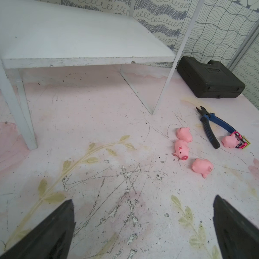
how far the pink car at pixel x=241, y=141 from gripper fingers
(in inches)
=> 16.8
